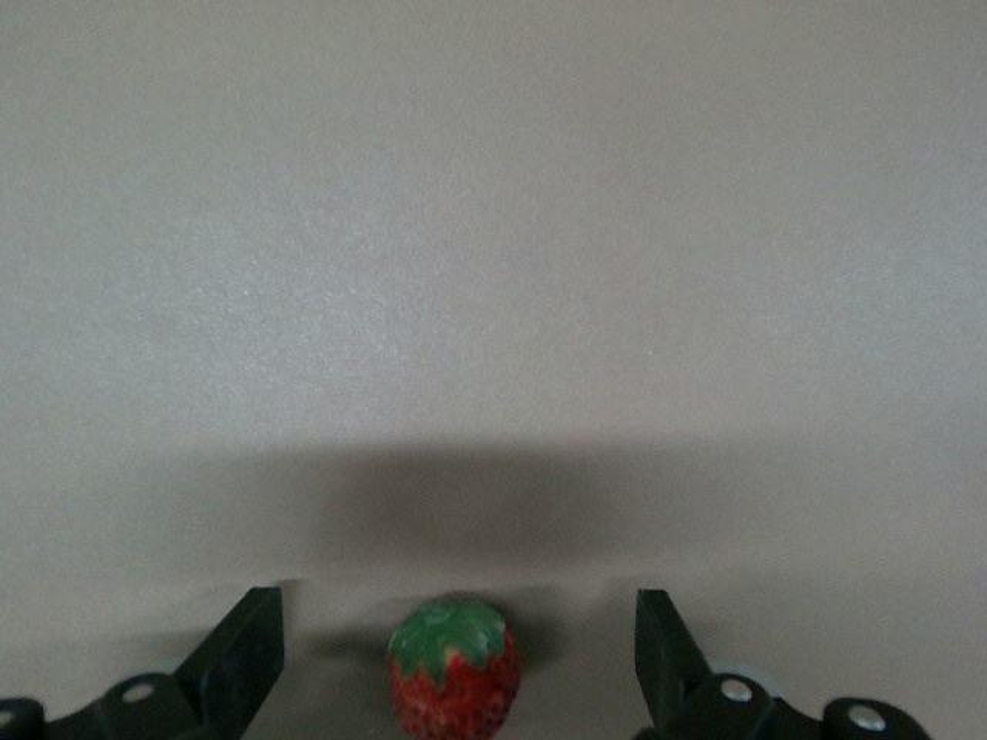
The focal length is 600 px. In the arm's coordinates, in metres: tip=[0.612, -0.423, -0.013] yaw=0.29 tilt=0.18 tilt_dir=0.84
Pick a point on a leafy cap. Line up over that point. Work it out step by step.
Leafy cap: pixel (448, 631)
Going straight down, the gripper lands at: (460, 602)
Offset right in the picture ≈ -0.005 m
Offset up in the picture ≈ 0.001 m
Picture right, in the arm's axes = (cos(yaw), sin(yaw)) = (cos(0.29), sin(0.29)) = (0.958, 0.286)
Picture up, in the arm's axes = (-sin(yaw), cos(yaw)) = (-0.286, 0.958)
Move = offset right * picture right + offset up * picture up = -0.005 * (0.958, 0.286) + 0.001 * (-0.286, 0.958) = (-0.005, 0.000) m
Target = tip + move = (0.612, -0.423) + (-0.005, 0.000) = (0.607, -0.423) m
Distance to move = sqrt((-0.005)^2 + 0.000^2) = 0.005 m
Lined up to begin with (within 0.02 m)? 0.005 < 0.02, so yes
